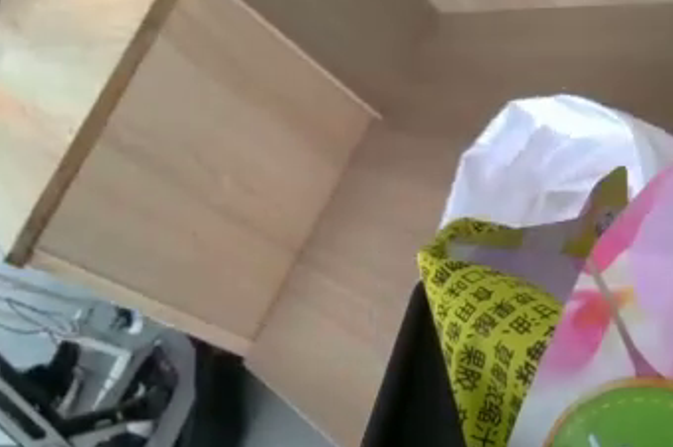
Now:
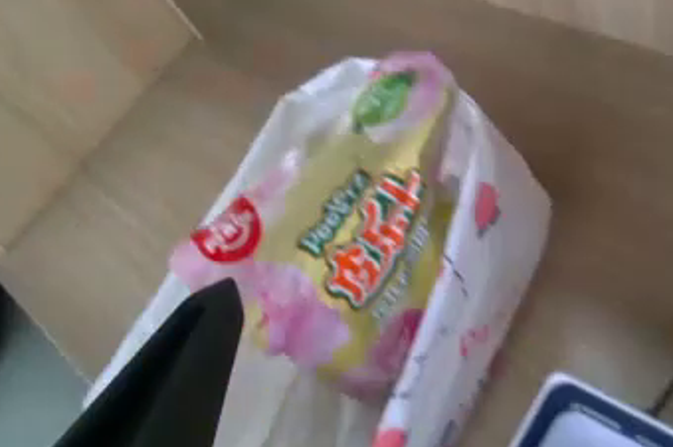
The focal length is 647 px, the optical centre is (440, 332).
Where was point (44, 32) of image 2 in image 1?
[255, 148]
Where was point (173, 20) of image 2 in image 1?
[353, 108]
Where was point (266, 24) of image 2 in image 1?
[434, 88]
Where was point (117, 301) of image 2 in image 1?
[351, 370]
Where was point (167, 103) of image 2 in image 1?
[360, 183]
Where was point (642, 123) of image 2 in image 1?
out of view
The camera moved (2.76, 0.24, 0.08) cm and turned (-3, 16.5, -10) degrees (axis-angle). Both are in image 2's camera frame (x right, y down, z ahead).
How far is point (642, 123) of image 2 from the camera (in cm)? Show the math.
Match in image 1: out of view, so can't triangulate
Estimated depth: about 48.5 cm
